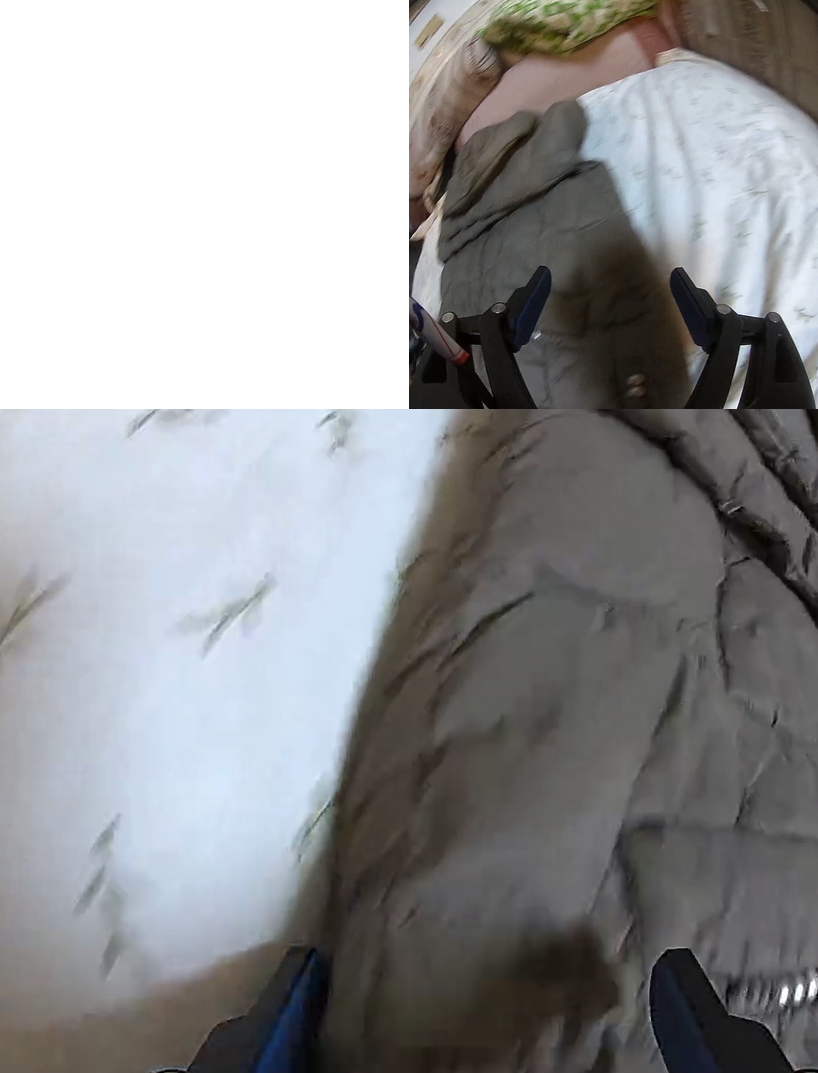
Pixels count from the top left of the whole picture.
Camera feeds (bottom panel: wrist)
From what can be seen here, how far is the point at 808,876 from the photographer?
0.169 m

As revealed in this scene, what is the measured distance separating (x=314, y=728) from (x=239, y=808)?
0.96 inches

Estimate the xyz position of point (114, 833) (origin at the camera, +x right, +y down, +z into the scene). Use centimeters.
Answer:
(-5.2, 1.5, 10.2)

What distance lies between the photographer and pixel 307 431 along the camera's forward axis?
6.25 inches

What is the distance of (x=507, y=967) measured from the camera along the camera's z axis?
11.3 centimetres

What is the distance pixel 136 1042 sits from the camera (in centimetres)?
9.2

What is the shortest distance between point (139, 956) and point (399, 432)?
0.158 metres

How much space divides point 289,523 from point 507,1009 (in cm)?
11.7

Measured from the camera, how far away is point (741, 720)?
0.177 meters

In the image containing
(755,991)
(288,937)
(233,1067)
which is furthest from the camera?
(755,991)

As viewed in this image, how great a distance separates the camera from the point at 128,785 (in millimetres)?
106

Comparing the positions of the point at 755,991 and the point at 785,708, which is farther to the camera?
the point at 785,708

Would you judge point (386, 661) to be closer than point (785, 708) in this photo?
Yes

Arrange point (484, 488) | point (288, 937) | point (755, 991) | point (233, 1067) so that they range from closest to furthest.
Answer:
point (233, 1067) < point (288, 937) < point (755, 991) < point (484, 488)

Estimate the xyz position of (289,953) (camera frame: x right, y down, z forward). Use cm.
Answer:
(-2.2, 3.7, 10.8)

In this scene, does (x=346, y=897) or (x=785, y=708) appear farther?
(x=785, y=708)

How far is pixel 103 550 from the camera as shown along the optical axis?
117 millimetres

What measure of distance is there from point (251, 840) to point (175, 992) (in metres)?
0.032

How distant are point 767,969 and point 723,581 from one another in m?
0.136

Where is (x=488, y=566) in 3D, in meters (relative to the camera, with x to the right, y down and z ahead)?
(0.019, -0.043, 0.153)

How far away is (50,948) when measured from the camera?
9.0cm

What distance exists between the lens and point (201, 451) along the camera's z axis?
0.454ft

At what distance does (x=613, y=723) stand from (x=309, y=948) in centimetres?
8.8
